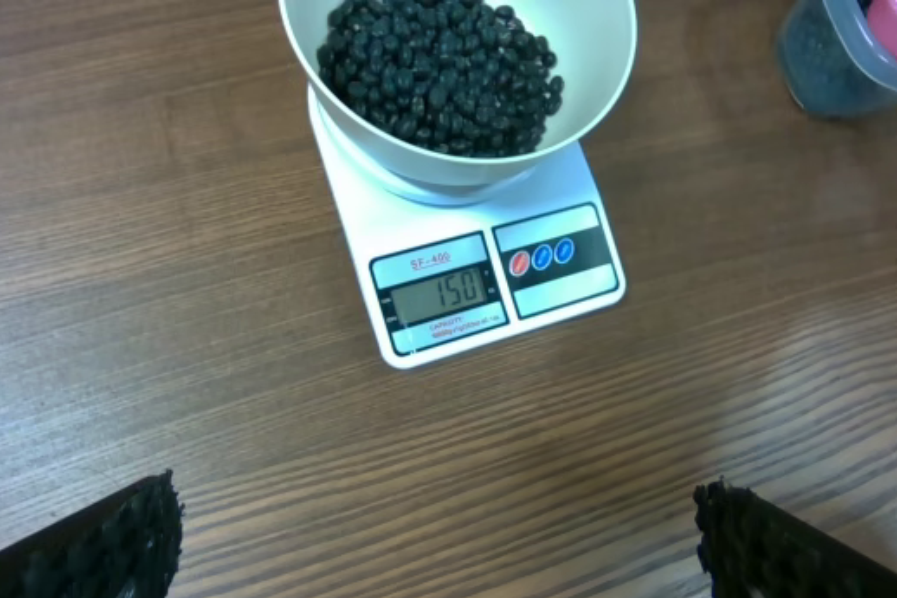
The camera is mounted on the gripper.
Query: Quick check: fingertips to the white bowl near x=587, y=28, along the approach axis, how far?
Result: 266 millimetres
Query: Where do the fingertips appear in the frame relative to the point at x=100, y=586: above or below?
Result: above
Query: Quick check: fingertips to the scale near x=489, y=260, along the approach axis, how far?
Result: 229 millimetres
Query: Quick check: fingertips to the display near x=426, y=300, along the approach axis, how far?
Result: 210 millimetres
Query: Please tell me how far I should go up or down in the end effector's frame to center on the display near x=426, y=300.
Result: 58 millimetres down
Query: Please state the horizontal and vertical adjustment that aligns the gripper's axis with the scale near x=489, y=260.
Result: 20 millimetres right, 42 millimetres down
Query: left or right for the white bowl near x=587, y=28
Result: right
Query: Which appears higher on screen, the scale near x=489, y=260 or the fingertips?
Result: the scale near x=489, y=260
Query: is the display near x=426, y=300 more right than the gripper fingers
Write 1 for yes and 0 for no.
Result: 0
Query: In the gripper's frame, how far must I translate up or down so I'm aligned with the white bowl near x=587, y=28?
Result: 77 millimetres up
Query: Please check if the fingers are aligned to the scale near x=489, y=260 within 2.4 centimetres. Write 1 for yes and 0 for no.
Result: 0
